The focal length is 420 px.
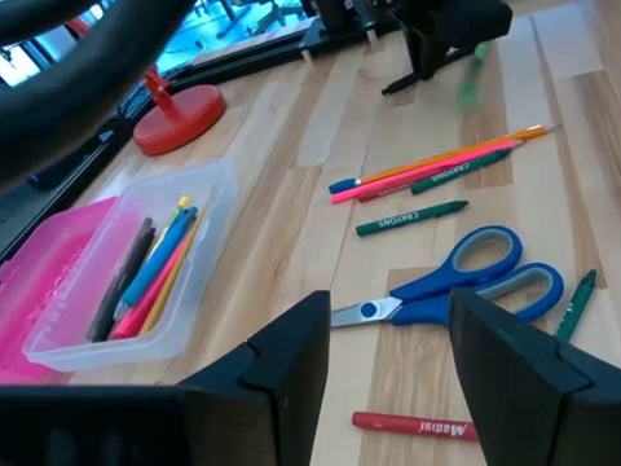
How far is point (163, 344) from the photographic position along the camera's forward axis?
315mm

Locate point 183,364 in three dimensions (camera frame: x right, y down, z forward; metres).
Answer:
(-0.093, 0.097, 0.319)

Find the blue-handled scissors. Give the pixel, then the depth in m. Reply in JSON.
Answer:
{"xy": [423, 311], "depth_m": 0.252}

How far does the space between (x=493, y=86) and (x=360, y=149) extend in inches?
5.84

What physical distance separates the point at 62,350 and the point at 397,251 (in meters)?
0.257

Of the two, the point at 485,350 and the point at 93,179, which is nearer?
the point at 485,350

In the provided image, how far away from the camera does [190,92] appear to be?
0.685 metres

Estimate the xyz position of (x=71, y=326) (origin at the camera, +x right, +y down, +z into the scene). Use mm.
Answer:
(-202, 80, 377)

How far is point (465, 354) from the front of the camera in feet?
0.293

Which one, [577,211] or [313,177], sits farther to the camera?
[313,177]

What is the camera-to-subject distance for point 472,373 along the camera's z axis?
86mm

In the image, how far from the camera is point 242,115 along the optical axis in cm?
60.4

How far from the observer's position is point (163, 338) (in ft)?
1.023

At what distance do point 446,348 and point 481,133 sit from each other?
0.212 m

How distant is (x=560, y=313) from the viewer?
222 millimetres

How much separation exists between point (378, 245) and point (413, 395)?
12.3 centimetres

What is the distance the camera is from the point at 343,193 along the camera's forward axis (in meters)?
0.374

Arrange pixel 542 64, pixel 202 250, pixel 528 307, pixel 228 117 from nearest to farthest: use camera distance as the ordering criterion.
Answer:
pixel 528 307 → pixel 202 250 → pixel 542 64 → pixel 228 117
